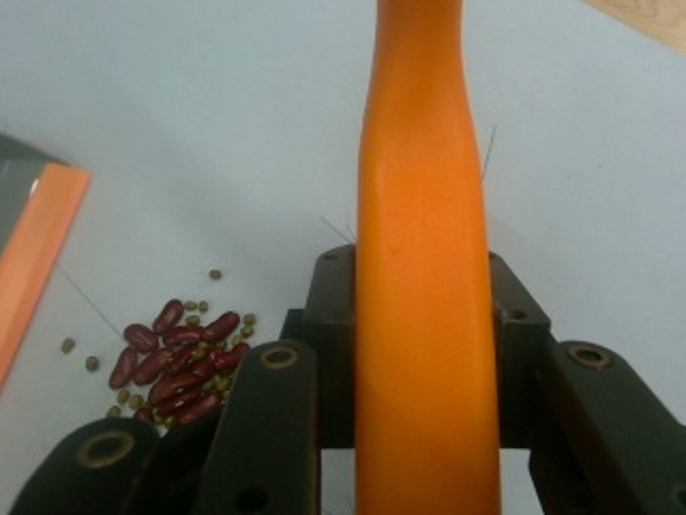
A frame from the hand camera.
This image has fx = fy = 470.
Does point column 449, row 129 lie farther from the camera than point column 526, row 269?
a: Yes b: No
b
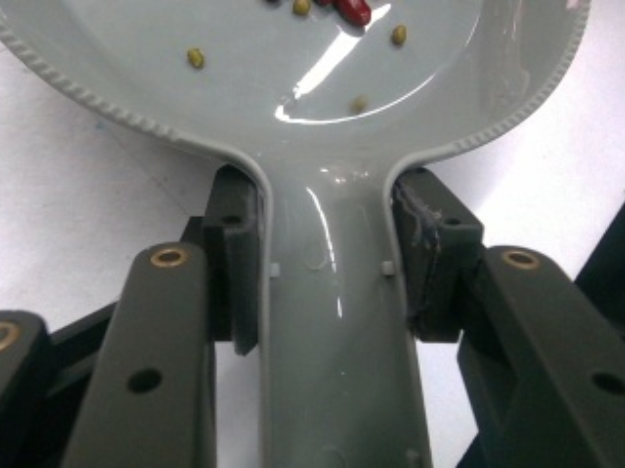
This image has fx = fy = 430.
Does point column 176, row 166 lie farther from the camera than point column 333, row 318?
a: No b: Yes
b
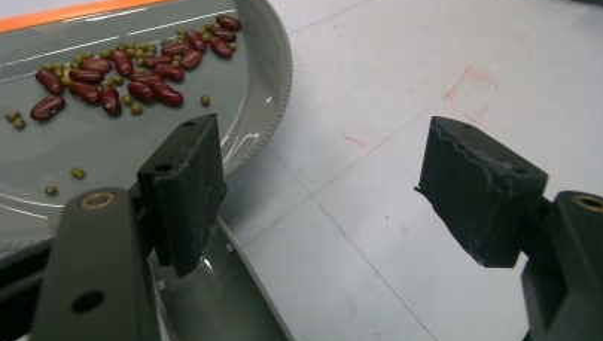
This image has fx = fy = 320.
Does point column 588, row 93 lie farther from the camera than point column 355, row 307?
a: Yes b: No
a
